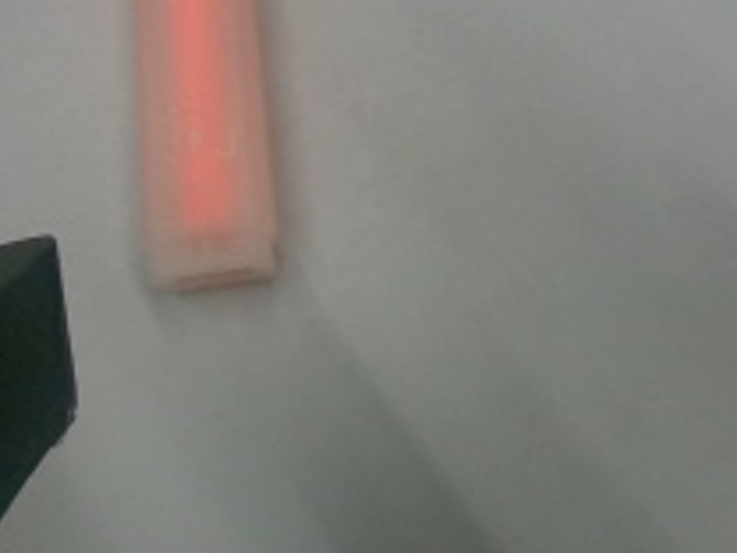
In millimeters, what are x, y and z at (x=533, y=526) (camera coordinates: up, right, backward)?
(-45, 30, -142)

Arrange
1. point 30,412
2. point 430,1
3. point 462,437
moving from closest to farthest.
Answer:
point 30,412
point 462,437
point 430,1

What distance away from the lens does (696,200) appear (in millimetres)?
154

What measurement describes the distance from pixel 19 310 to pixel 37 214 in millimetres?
94

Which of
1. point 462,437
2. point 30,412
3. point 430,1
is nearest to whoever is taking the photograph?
point 30,412

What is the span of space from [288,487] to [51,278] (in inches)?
2.93

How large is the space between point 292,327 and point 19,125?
3.12 inches

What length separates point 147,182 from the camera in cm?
15.5

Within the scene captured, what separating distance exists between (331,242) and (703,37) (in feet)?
0.30

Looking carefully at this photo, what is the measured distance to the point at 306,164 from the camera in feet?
0.54

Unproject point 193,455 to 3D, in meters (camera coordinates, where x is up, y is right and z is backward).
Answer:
(-0.034, -0.033, -0.150)

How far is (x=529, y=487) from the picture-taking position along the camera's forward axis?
14.3cm

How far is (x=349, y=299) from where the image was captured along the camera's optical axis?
6.10 inches

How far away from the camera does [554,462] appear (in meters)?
0.14

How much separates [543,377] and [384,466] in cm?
3.4

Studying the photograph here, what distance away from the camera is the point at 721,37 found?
16.3cm

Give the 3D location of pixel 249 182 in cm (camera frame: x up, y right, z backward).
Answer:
(1.9, -2.3, -15.1)

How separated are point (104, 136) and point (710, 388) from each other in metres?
0.14

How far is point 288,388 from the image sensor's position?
5.96 inches

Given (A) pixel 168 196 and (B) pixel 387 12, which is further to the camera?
(B) pixel 387 12

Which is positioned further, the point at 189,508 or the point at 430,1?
the point at 430,1

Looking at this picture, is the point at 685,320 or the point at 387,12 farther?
the point at 387,12

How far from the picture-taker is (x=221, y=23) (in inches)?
6.26
